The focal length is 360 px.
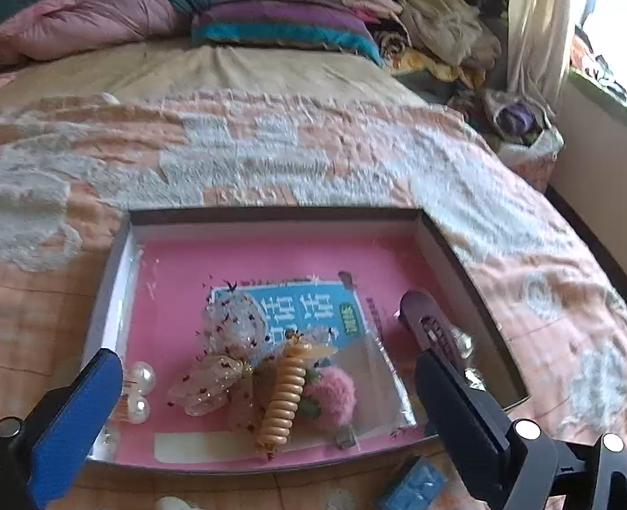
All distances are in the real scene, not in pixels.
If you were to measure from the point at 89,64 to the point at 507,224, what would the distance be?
3.498 ft

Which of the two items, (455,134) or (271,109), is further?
(455,134)

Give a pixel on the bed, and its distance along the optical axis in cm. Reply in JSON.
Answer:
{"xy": [208, 163], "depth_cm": 43.2}

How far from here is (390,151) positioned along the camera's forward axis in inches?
21.74

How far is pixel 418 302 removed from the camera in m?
0.27

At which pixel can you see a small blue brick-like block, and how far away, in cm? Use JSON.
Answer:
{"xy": [411, 484], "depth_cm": 18.5}

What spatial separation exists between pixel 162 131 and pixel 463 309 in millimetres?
455

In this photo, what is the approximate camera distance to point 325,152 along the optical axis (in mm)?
508

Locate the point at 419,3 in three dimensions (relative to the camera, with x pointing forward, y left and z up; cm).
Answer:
(138.4, -55.9, 120.4)

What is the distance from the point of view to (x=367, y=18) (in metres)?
1.30

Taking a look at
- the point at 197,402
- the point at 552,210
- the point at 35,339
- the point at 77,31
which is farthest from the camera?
the point at 77,31

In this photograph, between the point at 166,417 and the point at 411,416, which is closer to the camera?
the point at 166,417

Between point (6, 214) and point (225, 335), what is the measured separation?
32.0 centimetres

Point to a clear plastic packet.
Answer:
(377, 380)

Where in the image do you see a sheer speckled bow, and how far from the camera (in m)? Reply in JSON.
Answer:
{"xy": [220, 368], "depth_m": 0.212}

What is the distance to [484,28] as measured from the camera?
1.44 m

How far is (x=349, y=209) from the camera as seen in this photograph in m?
0.35

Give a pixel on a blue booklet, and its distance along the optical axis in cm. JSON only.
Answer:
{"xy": [297, 309], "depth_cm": 28.9}

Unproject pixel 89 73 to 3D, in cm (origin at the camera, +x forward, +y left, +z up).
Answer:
(70.8, 56.1, 47.7)

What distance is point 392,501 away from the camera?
176mm

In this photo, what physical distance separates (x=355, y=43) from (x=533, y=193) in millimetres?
804

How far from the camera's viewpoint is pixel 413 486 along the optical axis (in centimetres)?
18.4

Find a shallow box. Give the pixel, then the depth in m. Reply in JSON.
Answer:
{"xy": [442, 244], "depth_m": 0.344}
